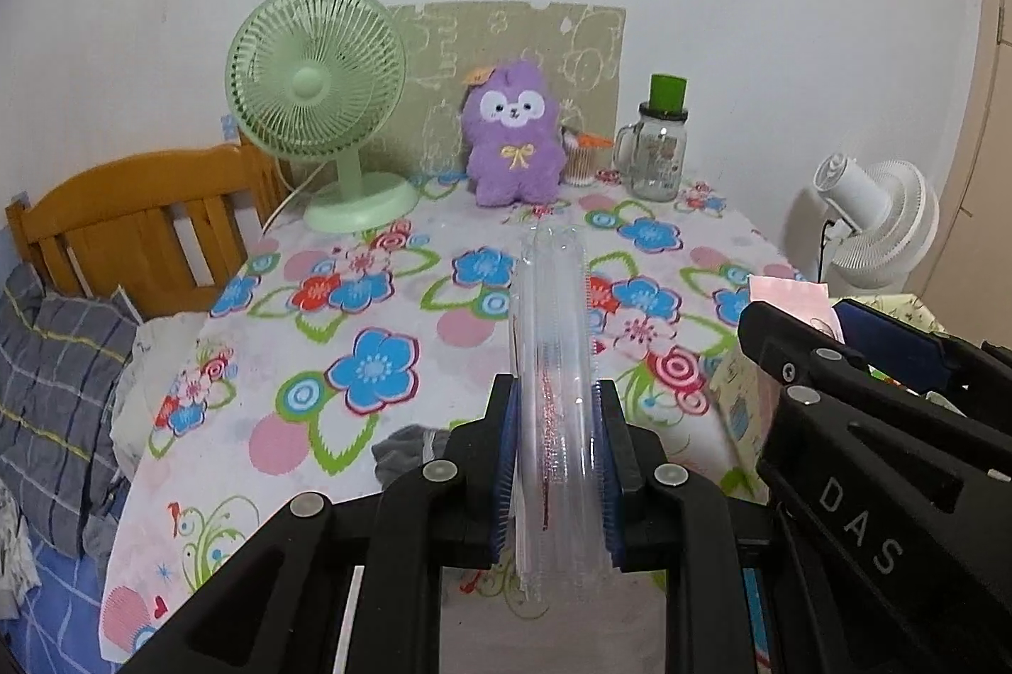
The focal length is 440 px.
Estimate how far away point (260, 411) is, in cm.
29.1
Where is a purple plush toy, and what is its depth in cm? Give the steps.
Position in the image: (515, 160)
Opposite edges: (467, 139), (558, 129)
Size in the image = √((558 - 467)² + (139 - 129)²) = 92 px
Actual size ≈ 13.0 cm
Distance = focal length × actual size / size in the image = 440 × 13.0 / 92 = 62.2 cm
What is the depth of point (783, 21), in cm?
62.6
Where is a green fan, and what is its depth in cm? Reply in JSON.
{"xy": [315, 64], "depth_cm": 36.8}
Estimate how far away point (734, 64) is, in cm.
66.8
